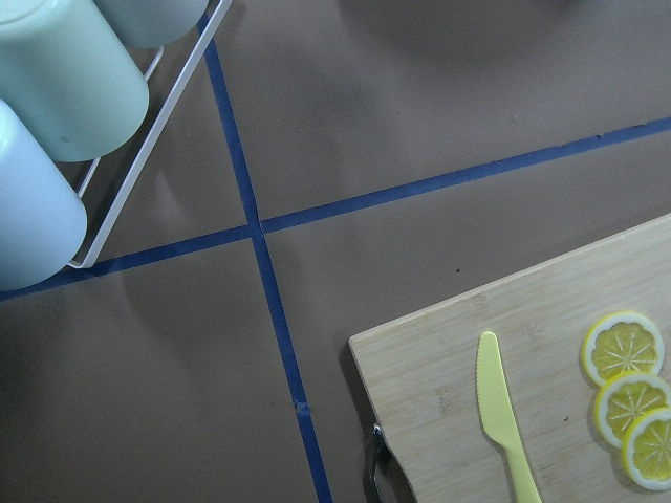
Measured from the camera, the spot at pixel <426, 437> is 13 inches away.
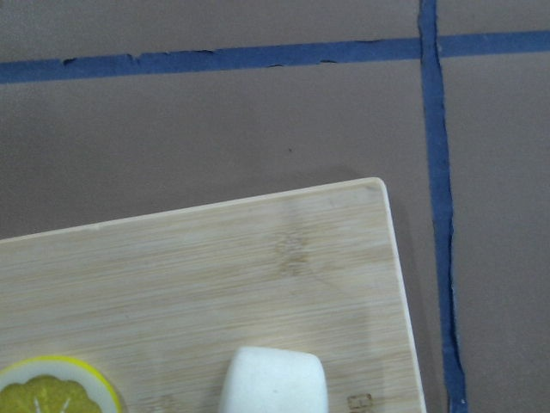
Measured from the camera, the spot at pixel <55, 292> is 6 inches away.
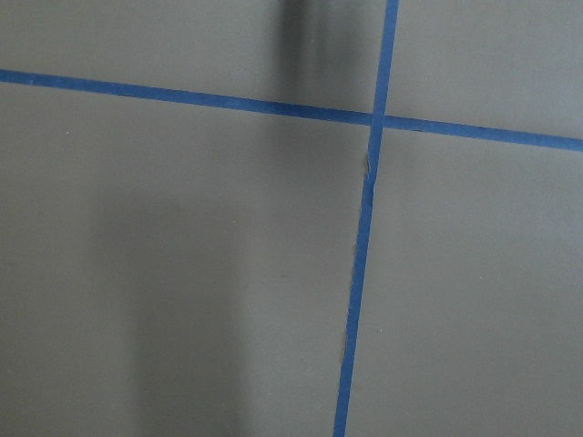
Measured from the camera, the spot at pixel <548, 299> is 14 inches away.
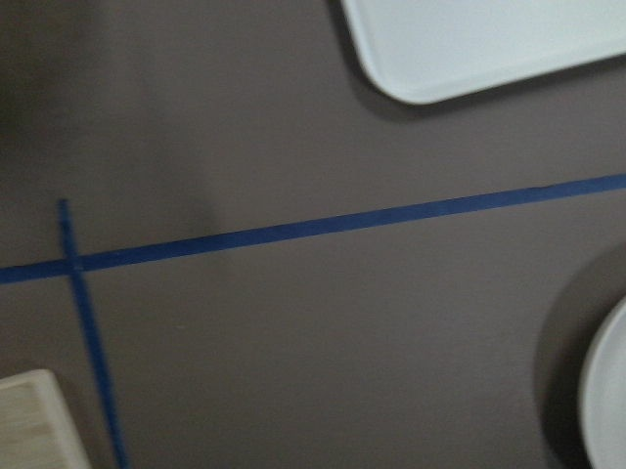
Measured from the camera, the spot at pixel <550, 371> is 12 inches away.
